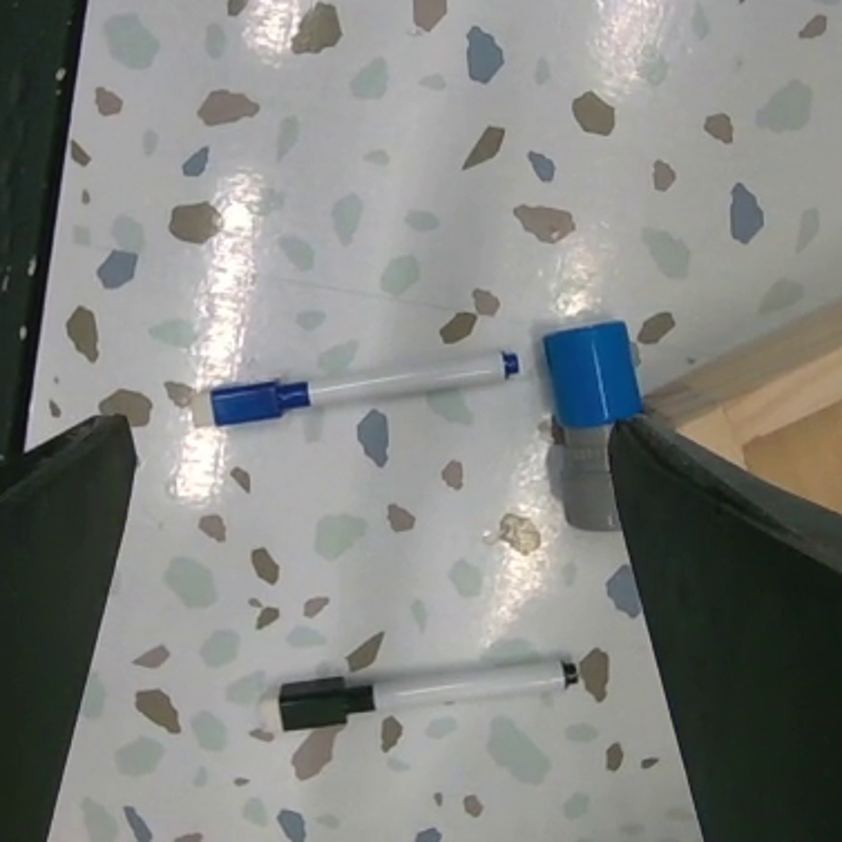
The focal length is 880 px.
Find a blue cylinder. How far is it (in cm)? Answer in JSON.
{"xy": [588, 358], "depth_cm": 27.6}
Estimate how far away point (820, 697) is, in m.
0.080
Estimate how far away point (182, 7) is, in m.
0.300
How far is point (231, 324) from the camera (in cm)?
30.7
